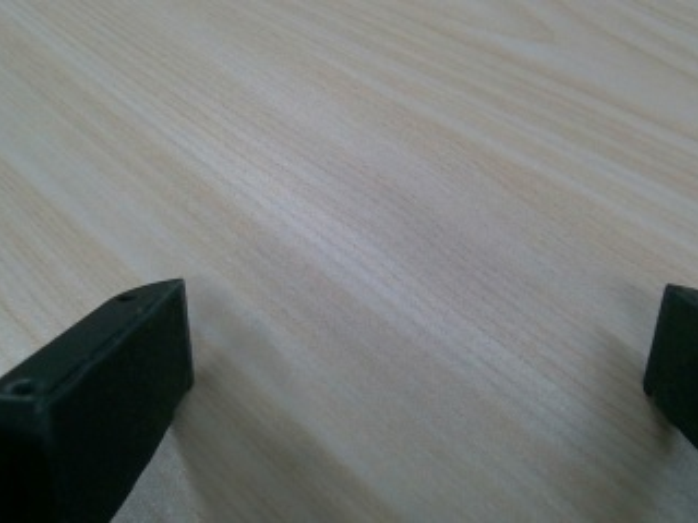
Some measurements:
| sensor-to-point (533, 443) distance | 0.091 m. |
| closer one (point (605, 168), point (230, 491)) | Point (230, 491). |
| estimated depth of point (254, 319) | 0.105 m. |
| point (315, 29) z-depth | 0.148 m. |
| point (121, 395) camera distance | 0.063 m. |
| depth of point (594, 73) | 0.136 m. |
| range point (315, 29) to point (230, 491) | 0.130 m. |
